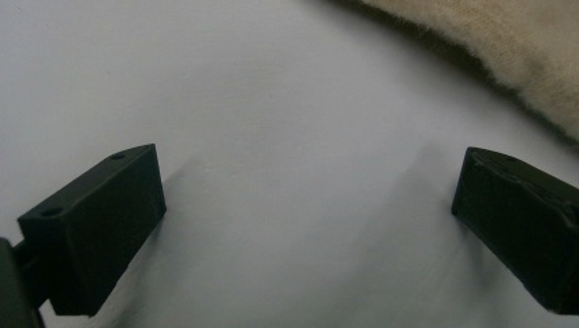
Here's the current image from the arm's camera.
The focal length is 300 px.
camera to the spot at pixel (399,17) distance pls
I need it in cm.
About 12.8 centimetres
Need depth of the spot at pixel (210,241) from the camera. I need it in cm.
About 9.3 centimetres
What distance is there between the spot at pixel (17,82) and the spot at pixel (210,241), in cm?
About 10.1 centimetres
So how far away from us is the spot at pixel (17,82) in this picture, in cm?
About 11.4 centimetres
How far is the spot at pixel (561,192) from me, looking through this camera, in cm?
About 6.2 centimetres
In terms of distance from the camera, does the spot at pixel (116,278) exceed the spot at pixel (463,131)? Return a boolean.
False
